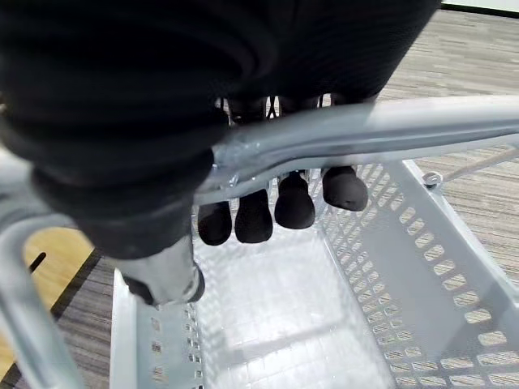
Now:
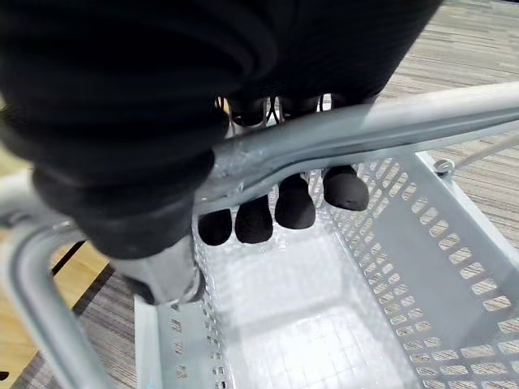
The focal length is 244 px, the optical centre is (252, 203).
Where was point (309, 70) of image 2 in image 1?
on the gripper
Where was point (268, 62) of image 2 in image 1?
on the gripper
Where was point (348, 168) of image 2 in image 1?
on the gripper
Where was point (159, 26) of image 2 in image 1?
on the gripper
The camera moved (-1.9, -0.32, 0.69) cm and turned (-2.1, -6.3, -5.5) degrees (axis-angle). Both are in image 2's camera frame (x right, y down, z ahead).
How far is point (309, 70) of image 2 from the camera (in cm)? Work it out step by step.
In image 1: it moves with the camera, so can't triangulate
Depth by eye ≈ 6.9 cm
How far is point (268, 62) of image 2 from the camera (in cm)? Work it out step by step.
In image 1: it moves with the camera, so can't triangulate
Depth by eye ≈ 6.0 cm
